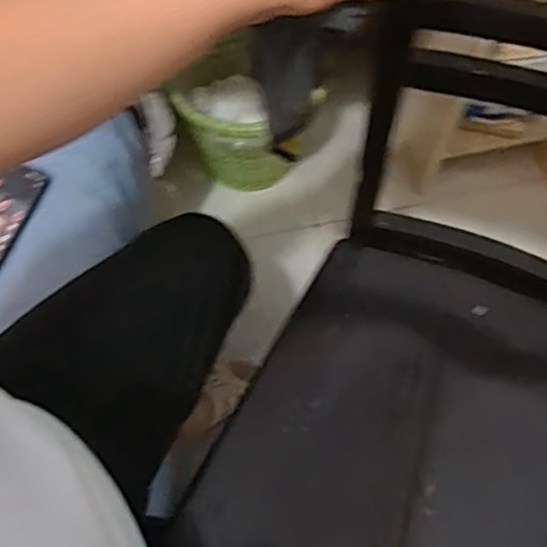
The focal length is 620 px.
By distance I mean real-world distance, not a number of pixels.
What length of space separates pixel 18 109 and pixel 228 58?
877mm

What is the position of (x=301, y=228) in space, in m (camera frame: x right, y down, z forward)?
(0.052, -0.085, 1.182)

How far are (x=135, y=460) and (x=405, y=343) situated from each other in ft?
0.984

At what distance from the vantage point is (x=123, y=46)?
346mm

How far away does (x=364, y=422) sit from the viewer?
604 millimetres

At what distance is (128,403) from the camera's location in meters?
0.585

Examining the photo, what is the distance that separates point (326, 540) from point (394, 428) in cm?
12.1

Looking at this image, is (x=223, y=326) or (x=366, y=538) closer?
(x=366, y=538)

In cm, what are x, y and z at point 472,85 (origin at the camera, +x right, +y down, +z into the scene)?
(15.8, -15.0, 50.1)

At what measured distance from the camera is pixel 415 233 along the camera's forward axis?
69.0cm

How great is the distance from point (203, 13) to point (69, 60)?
8.8 centimetres

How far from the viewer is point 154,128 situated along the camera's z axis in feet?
2.775

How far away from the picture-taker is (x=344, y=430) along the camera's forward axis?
1.982 ft

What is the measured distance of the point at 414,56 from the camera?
0.488 meters

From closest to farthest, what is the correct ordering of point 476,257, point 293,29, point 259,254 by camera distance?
point 293,29 → point 476,257 → point 259,254

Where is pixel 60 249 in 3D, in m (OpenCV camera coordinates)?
(-0.243, -0.027, 0.699)

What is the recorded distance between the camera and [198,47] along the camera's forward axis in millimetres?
381

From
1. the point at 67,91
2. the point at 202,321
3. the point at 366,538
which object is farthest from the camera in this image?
the point at 202,321

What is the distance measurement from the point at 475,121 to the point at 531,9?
648 millimetres

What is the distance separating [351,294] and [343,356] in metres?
0.213

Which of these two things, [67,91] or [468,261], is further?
[468,261]

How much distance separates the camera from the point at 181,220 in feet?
2.160

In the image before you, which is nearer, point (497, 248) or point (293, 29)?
point (293, 29)
